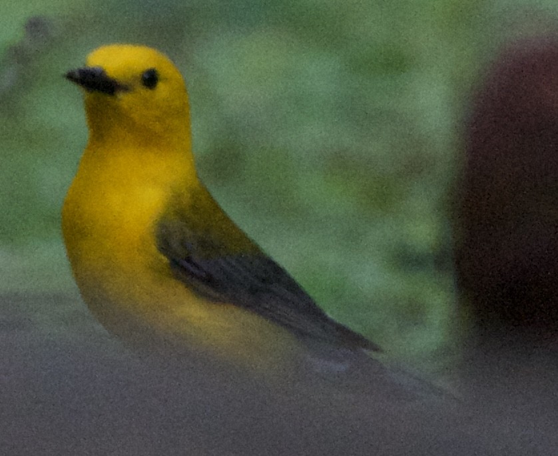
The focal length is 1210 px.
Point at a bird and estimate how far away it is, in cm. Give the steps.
Pixel: (176, 233)
Endpoints: (67, 73), (267, 366)
Apparent size = √((267 − 67)² + (366 − 73)²) = 355 px
Physical size ≈ 8.3 cm
Distance from the camera = focal length × physical size / apparent size = 1210 × 8.3 / 355 = 28.3 cm
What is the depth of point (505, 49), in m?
0.287
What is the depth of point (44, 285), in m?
0.292
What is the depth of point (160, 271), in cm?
28.0
